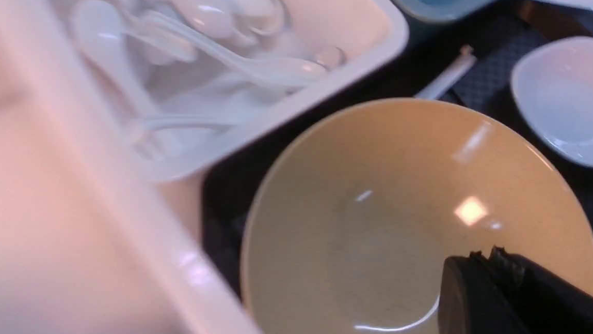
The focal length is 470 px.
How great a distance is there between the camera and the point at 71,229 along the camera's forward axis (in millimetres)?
342

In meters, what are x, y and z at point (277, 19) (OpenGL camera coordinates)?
(-0.017, 0.138, -0.439)

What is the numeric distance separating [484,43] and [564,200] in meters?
0.206

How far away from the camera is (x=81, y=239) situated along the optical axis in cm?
34.0

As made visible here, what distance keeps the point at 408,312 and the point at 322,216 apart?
0.315ft

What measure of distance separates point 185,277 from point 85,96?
10.2 cm

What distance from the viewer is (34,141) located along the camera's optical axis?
370 millimetres

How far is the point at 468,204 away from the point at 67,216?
1.009 ft

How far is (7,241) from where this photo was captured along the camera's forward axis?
13.10 inches

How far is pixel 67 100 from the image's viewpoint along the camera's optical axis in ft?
0.734

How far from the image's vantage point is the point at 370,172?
0.366 metres

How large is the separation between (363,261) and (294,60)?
0.183 meters

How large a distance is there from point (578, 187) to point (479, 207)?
116mm

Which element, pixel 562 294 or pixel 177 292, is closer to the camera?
pixel 562 294

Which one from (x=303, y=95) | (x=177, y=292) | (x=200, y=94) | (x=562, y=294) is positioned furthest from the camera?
(x=200, y=94)

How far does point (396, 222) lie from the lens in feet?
1.240

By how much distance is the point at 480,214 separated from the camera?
372 millimetres

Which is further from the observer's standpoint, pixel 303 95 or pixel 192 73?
pixel 192 73

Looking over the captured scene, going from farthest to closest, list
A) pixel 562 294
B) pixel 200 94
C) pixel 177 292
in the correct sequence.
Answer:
pixel 200 94, pixel 177 292, pixel 562 294

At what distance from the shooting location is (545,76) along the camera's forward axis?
0.453 metres

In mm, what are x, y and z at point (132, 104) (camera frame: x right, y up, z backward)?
(-135, 52, -389)

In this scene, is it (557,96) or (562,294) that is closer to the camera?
(562,294)

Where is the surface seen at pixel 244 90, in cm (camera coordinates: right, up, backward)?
(-4.5, 6.7, -41.1)
